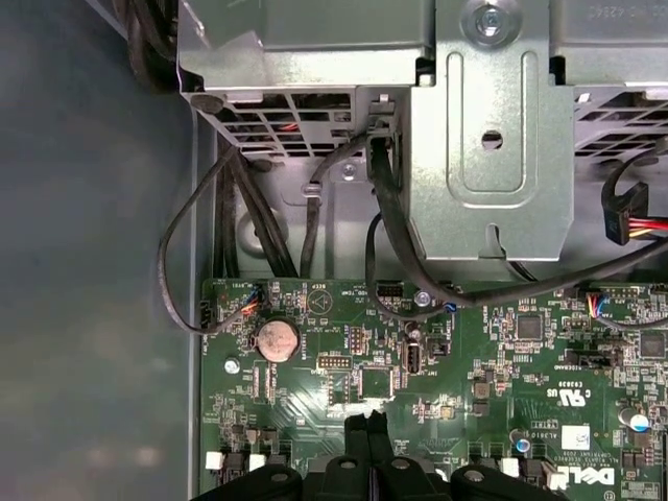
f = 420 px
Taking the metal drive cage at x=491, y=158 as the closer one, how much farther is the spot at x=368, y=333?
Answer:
8.3 cm.
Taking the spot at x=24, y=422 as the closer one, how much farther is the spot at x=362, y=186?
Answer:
11.6 cm.
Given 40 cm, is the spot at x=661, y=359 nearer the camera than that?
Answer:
Yes.
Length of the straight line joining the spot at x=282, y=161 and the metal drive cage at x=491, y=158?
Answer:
roughly 12.6 cm
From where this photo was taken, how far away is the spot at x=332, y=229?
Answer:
22.1 cm.
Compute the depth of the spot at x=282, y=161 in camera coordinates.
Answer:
Looks like 22.1 cm.
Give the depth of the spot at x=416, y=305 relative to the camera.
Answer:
20.3 cm or so.
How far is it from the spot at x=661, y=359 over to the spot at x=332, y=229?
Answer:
approx 17.2 cm
